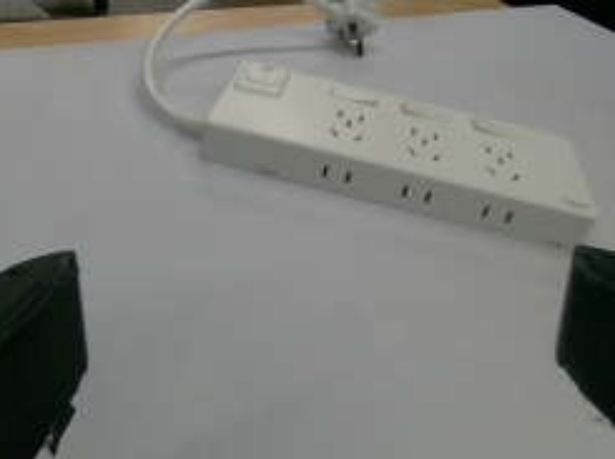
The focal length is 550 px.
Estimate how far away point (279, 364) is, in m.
0.214
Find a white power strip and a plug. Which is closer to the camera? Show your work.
White power strip: at (450, 164), depth ~ 29.6 cm
Plug: at (355, 18), depth ~ 43.0 cm
Compare the depths: 29.6 < 43.0
Answer: white power strip
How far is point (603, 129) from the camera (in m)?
0.413
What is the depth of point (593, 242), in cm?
30.3
